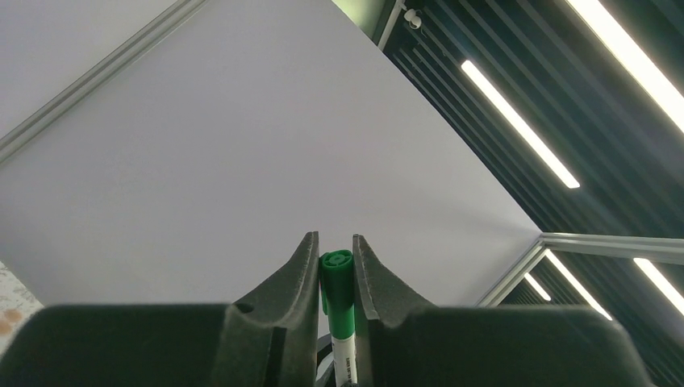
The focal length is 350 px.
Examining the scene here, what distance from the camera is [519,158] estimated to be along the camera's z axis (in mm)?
2973

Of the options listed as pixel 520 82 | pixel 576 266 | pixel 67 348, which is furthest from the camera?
pixel 576 266

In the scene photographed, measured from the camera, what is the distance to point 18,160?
2.547 feet

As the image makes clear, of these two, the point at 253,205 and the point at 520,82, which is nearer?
the point at 253,205

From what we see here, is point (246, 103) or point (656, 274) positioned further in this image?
point (656, 274)

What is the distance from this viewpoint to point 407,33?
8.957ft

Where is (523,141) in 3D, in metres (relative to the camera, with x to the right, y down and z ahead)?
(1.445, -0.450, 2.776)

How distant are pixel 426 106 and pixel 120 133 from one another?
2.440ft

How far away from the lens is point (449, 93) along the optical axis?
293.1cm

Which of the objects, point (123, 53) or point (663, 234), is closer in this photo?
point (123, 53)

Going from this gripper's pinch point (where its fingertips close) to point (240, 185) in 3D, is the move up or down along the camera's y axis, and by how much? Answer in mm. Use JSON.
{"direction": "up", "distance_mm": 46}

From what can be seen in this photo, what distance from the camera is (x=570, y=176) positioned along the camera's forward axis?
8.732 ft

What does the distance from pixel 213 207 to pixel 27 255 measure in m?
0.412

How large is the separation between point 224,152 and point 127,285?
375 millimetres

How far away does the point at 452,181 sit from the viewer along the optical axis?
0.892m

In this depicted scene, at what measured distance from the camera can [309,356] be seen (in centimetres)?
8.0

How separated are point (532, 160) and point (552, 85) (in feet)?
2.745

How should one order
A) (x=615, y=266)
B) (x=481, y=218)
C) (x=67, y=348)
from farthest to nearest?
(x=615, y=266) → (x=481, y=218) → (x=67, y=348)

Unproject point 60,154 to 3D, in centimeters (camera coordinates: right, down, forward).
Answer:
(-65.0, -9.9, 78.7)

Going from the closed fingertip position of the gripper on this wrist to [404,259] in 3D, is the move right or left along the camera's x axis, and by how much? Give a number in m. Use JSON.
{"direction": "right", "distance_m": 0.155}

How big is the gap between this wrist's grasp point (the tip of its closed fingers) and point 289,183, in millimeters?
707

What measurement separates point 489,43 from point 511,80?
0.949 ft

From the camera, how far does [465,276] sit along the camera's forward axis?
2.912 ft

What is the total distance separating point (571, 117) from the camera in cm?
223.0

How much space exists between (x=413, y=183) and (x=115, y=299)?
0.748m

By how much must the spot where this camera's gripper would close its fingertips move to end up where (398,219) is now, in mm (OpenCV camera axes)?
(141, 37, 722)

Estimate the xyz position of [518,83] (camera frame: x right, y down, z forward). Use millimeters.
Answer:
(1187, -775, 2340)
